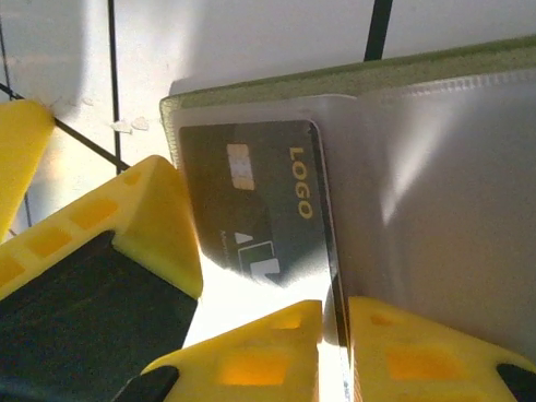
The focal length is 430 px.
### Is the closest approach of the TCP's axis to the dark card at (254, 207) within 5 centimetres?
Yes.

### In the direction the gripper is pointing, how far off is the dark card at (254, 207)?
1 inch.

